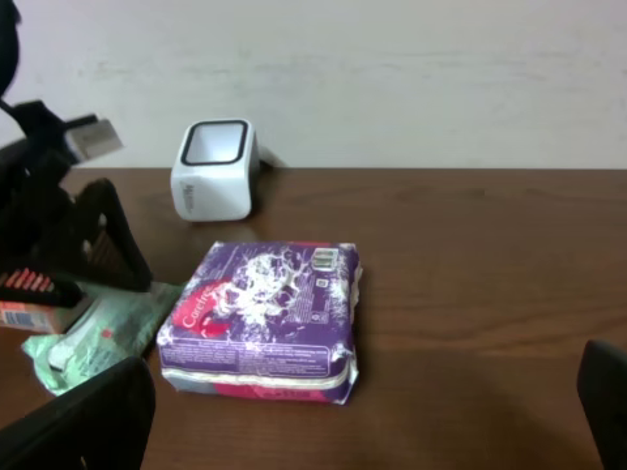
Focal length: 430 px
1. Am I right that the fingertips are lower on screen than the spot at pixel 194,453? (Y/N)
N
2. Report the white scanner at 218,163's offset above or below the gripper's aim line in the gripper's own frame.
52 mm down
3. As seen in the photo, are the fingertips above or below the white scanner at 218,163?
below
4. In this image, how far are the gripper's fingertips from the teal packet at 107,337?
261 mm
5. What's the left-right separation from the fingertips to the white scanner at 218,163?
153 mm left
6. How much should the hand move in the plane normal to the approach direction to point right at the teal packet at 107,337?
171 mm left and 114 mm down
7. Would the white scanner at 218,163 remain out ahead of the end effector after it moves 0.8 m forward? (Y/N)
N
